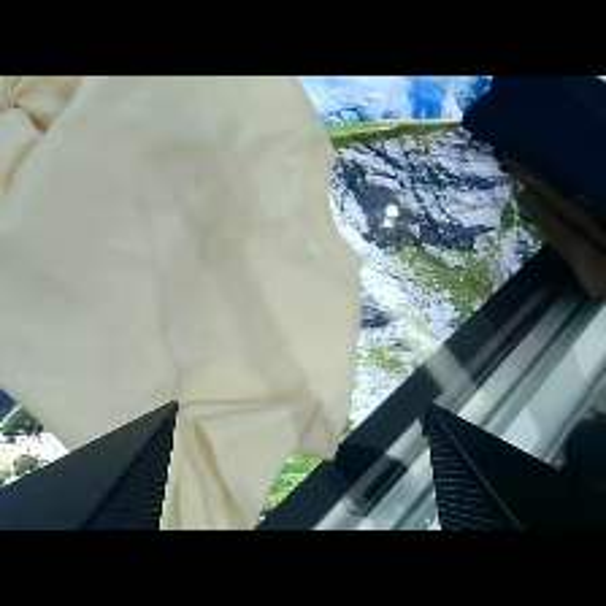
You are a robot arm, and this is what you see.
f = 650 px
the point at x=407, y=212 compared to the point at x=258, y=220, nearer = point at x=258, y=220
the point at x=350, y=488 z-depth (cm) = 61
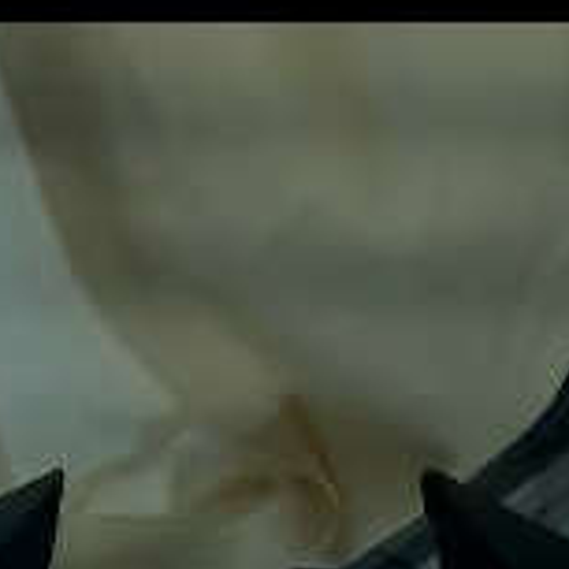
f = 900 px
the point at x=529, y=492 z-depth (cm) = 44
